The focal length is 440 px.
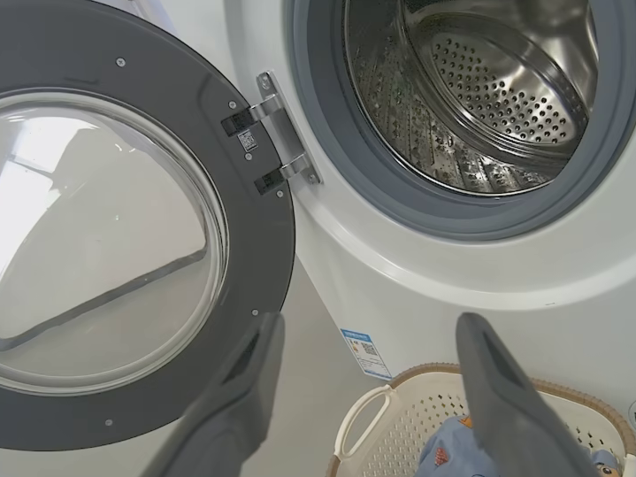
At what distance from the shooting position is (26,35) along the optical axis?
380 mm

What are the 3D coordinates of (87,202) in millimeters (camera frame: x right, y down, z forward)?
(-218, -34, 426)

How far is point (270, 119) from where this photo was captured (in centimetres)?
47.6

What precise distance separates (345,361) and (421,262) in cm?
36.0

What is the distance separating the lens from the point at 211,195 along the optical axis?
0.459 m

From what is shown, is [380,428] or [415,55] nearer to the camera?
[380,428]

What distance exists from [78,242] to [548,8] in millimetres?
616

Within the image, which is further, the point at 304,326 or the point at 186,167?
the point at 304,326

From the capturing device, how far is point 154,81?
41.8cm

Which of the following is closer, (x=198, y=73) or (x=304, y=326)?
(x=198, y=73)

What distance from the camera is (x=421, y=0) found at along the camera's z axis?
581mm

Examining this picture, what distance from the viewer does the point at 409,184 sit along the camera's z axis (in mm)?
475

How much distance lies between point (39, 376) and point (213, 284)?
18.3 cm

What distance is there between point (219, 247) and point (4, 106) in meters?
0.220

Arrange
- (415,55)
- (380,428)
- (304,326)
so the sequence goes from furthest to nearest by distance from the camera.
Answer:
(304,326) > (415,55) > (380,428)

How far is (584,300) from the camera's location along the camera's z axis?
36.5 cm

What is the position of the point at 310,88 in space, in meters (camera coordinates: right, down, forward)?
(-0.008, -0.149, 0.443)

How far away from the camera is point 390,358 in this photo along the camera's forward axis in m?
0.639

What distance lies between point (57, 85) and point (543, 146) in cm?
58.9

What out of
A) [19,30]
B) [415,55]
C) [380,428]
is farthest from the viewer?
[415,55]

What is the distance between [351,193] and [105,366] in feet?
1.034

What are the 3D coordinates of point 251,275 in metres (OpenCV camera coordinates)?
(-0.077, 0.043, 0.501)

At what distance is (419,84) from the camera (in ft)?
2.031
